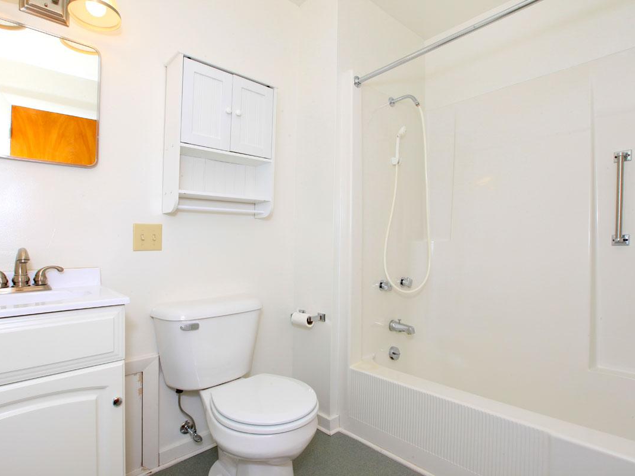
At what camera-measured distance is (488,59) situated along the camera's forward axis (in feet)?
6.91

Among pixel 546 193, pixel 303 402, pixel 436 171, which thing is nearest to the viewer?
pixel 303 402

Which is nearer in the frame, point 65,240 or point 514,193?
point 65,240

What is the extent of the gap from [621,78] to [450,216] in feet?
3.19

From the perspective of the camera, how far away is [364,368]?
178 centimetres

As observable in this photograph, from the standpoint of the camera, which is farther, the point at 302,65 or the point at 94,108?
the point at 302,65

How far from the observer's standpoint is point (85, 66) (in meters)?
1.32

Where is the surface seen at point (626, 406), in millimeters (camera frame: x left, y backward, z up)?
(-1304, -1543, -711)

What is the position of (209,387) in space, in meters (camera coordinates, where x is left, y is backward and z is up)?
(0.45, -1.46, -0.62)

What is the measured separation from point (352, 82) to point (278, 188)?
2.19 ft

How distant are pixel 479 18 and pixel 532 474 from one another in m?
2.32

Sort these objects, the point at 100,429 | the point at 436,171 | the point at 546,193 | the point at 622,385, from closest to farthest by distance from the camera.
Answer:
the point at 100,429 → the point at 622,385 → the point at 546,193 → the point at 436,171

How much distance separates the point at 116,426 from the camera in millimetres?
1068

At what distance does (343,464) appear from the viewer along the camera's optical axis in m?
1.55

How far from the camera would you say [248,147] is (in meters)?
1.63

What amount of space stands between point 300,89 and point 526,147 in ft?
4.14

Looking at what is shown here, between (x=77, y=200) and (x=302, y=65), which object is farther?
(x=302, y=65)

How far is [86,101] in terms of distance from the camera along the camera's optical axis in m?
1.32

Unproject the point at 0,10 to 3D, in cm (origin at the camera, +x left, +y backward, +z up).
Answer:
(106, -116, 76)

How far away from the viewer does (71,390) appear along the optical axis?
980mm

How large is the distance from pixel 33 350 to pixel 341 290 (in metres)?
1.24

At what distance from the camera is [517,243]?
75.5 inches

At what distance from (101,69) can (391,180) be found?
4.86 ft
